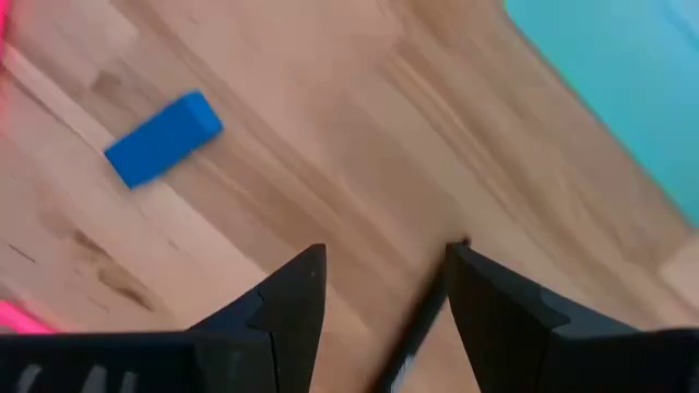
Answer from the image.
In camera coordinates, the blue eraser at (164, 139) has a depth of 15.6 cm.
The offset in depth of the surface at (665, 119) relative to the surface at (477, 347) is 8.4 cm.
Seen from the camera, the surface at (532, 45) lies at a depth of 16.3 cm.
The distance from the blue eraser at (164, 139) to the surface at (185, 87) is 2.6 cm.
In camera coordinates, the surface at (185, 87) has a depth of 16.1 cm.
Of the surface at (238, 282) and the surface at (459, 251), the one farther from the camera is the surface at (238, 282).
The depth of the surface at (583, 130) is 16.8 cm.
